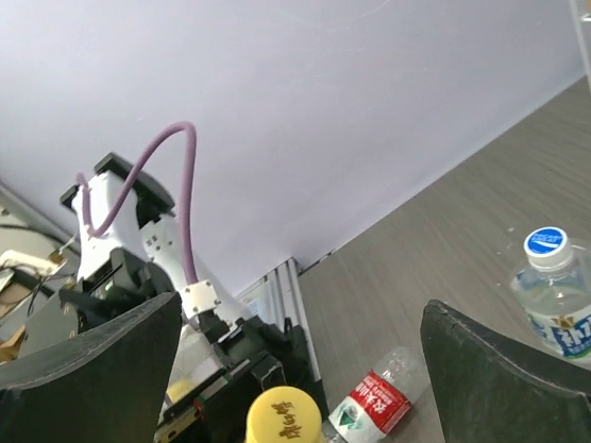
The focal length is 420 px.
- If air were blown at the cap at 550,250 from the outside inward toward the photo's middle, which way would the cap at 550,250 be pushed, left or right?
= left
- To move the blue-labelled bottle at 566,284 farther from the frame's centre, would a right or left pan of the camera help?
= left
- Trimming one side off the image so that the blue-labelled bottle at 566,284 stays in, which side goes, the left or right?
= left
